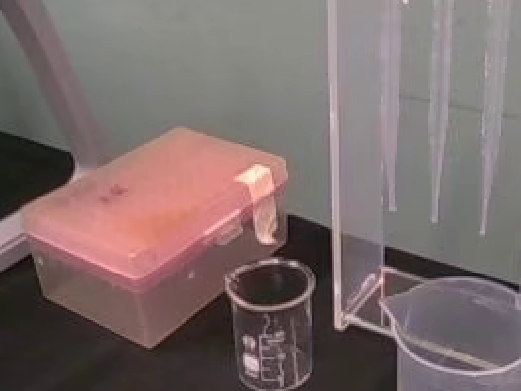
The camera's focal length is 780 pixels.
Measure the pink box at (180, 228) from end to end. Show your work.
True size ≈ 13.9 cm
Edge pixels: (48, 296), (287, 174)
Apparent size = √((287 - 48)² + (296 - 174)²) = 268 px
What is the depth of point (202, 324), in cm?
39.2
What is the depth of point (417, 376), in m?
0.282
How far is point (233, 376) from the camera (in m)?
0.360
